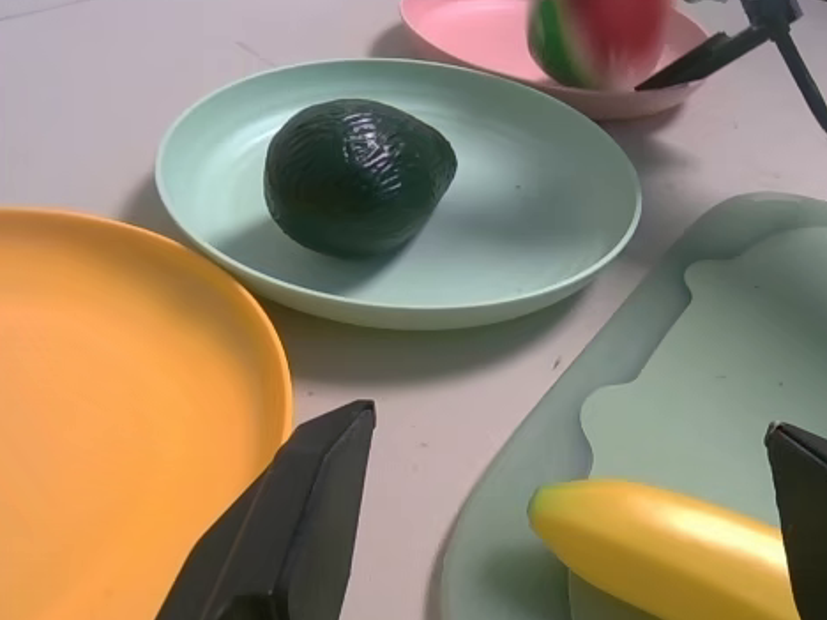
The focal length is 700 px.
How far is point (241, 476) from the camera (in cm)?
20.0
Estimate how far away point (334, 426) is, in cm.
11.1
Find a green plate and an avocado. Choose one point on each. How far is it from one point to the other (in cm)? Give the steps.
Green plate: pixel (539, 207), depth ≈ 32.0 cm
Avocado: pixel (359, 172), depth ≈ 24.5 cm
Difference across the image ≈ 6.7 cm
Depth difference = 32.0 − 24.5 = 7.5 cm
Straight-line distance = √(difference across the image² + depth difference²) = √(6.7² + 7.5²) = 10.1 cm
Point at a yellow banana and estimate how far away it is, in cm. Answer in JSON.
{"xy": [681, 557], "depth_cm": 16.6}
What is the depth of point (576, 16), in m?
0.34
